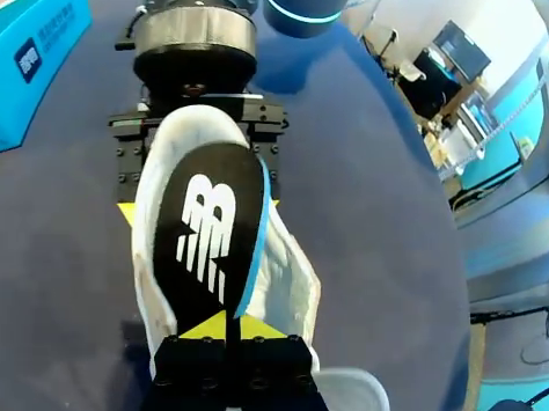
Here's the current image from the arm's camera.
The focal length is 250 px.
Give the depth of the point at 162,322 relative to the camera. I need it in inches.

4.0

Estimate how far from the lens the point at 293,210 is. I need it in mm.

249

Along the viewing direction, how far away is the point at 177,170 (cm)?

12.1

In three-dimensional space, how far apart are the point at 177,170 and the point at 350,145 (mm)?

257

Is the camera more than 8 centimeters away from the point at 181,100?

Yes.

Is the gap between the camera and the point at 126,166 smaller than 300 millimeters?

Yes.

